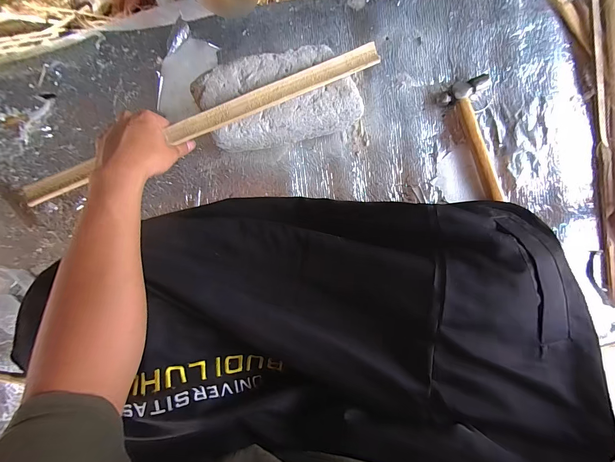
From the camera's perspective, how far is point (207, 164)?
1.727ft

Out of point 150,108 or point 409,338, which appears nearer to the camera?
point 409,338

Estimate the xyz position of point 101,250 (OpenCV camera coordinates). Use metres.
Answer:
(-0.204, 0.019, 0.284)

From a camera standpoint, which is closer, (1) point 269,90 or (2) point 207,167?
(1) point 269,90

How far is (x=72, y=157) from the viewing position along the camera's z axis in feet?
1.783

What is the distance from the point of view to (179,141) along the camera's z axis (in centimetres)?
40.2

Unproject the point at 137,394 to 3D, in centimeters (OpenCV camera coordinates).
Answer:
(-18.3, 17.5, 30.8)

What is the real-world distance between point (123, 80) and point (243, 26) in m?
0.246

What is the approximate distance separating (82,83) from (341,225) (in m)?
0.563

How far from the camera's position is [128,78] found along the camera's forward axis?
536mm

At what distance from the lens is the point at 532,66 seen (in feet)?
1.497

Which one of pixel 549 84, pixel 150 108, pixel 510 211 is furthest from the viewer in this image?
pixel 150 108

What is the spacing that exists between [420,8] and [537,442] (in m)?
0.609

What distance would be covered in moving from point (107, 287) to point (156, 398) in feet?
0.427

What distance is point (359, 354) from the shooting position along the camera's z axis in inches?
12.97

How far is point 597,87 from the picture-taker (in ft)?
1.450

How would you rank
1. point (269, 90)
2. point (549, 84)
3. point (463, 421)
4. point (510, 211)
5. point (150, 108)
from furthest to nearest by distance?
point (150, 108) > point (549, 84) > point (269, 90) > point (510, 211) > point (463, 421)

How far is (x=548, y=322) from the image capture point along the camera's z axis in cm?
28.9

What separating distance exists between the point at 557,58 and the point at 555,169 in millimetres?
175

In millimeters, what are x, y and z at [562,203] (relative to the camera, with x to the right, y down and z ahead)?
(402, -43, 451)

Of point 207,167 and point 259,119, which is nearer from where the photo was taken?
point 259,119

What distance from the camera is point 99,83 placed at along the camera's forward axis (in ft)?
1.755

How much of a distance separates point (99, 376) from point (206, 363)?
0.357 ft
